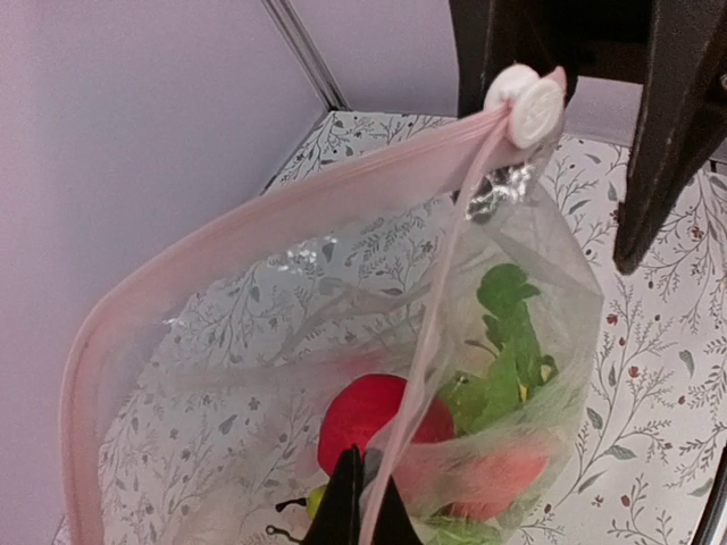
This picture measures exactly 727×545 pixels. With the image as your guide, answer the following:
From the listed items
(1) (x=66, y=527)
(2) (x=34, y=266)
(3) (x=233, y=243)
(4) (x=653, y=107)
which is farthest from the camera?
(1) (x=66, y=527)

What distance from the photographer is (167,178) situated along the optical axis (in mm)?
521

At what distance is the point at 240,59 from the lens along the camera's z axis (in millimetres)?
553

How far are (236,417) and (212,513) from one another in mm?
126

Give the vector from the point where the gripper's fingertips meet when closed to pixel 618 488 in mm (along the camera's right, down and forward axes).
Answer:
(220, 137, 149)

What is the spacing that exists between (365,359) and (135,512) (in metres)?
0.40

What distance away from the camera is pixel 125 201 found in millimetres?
477

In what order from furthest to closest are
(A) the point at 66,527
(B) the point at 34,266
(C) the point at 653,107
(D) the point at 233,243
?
(A) the point at 66,527
(B) the point at 34,266
(D) the point at 233,243
(C) the point at 653,107

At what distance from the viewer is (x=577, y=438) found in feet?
0.93

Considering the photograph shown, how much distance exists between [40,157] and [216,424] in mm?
410

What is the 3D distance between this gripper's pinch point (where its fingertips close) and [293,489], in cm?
32.6

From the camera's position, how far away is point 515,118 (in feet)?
0.23

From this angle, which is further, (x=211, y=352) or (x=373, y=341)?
(x=211, y=352)

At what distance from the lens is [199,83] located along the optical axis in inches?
20.19

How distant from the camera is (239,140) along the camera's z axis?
60.2 centimetres

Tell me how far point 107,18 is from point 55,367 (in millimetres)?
493

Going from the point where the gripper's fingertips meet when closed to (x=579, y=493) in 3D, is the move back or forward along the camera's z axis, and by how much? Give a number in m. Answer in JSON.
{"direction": "forward", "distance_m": 0.162}

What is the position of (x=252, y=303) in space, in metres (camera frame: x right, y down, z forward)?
(-0.147, 0.049, 0.516)

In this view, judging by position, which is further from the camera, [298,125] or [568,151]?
[298,125]

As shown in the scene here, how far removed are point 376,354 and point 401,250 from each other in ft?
0.43

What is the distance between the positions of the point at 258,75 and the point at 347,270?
1.256 feet

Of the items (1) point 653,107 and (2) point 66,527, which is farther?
(2) point 66,527

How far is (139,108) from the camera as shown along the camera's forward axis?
0.45 metres

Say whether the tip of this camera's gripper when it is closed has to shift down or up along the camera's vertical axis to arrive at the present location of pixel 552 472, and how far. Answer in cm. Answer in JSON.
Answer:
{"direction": "down", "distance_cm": 12.4}

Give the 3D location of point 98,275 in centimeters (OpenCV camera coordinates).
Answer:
(-37.3, 1.1, 46.7)

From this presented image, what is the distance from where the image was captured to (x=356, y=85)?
67.3 centimetres

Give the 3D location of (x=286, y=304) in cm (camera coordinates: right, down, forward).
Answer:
(-9.4, 4.8, 49.1)
